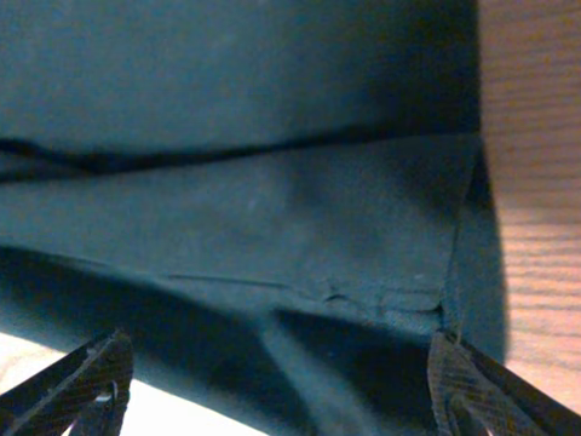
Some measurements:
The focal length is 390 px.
- the black garment near (178, 182) side relative to gripper (left/right): Left
- the black garment near (178, 182) forward offset from the gripper tips along the approach axis: 9.4 cm
- Cam view up-or-down from the gripper's centerline for the black garment near (178, 182): Up
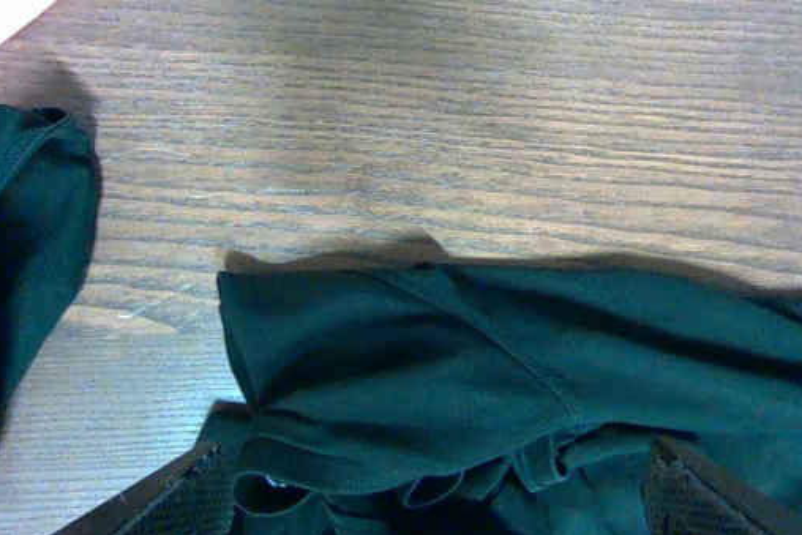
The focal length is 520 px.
- the dark cloth near (7, 168) side relative to gripper (left/right): Left
- the dark cloth near (7, 168) forward offset from the gripper tips along the approach axis: 12.8 cm
- Cam view up-or-down from the gripper's centerline for the dark cloth near (7, 168): Up
